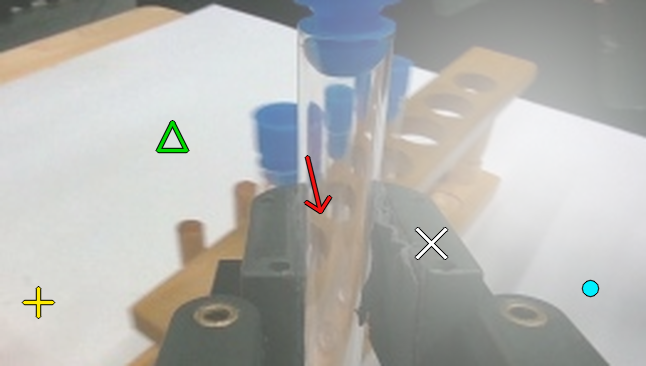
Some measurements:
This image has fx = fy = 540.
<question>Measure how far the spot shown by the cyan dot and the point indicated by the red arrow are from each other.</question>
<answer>251 millimeters</answer>
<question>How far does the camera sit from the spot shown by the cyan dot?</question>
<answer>284 millimeters</answer>
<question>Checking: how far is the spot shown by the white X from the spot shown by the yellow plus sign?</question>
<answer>222 millimeters</answer>
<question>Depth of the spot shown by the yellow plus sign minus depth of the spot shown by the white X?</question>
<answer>158 millimeters</answer>
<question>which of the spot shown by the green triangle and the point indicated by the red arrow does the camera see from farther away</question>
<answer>The spot shown by the green triangle</answer>
